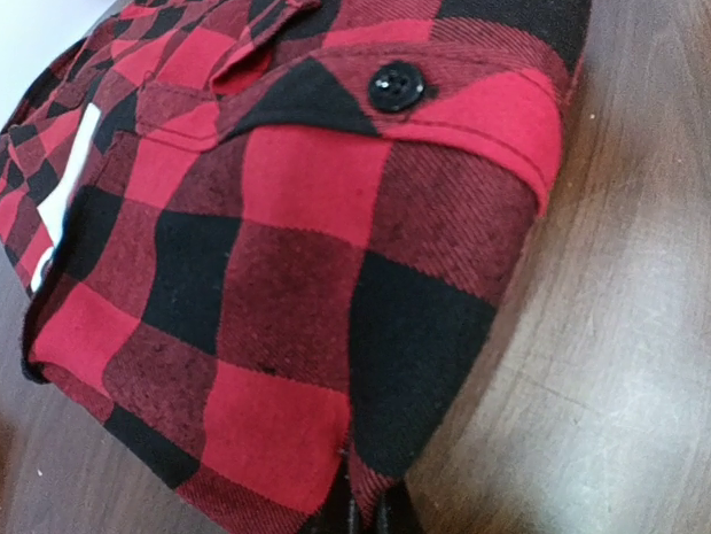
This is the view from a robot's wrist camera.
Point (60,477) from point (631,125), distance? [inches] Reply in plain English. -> Around 11.2 in.
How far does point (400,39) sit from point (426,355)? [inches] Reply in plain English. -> Straight line: 2.8 in.
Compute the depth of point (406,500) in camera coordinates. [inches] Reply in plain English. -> Around 2.8 in.
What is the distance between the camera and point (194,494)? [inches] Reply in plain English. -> Around 3.5 in.
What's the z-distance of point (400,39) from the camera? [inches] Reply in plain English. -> Roughly 3.1 in.
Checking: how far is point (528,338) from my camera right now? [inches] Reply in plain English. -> 3.8 in or so.
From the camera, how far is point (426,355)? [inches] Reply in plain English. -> The camera is 2.7 in from point (426,355).
